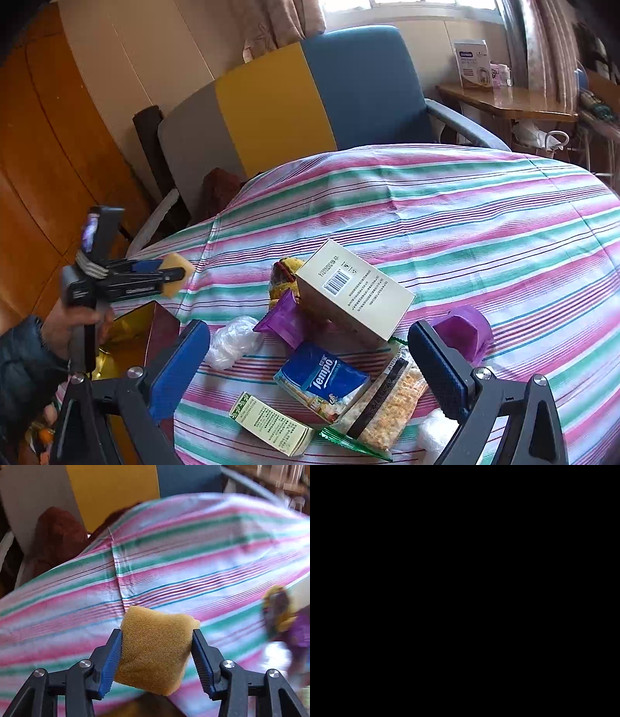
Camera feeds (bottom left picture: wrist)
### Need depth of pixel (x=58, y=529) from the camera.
Approximately 52.0 centimeters.

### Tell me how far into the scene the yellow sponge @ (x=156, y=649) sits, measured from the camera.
Approximately 11.2 centimeters.

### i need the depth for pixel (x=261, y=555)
Approximately 26.7 centimeters.

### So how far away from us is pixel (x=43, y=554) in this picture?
Approximately 55.8 centimeters.

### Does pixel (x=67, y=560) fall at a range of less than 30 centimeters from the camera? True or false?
False.

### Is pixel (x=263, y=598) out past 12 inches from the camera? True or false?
False.

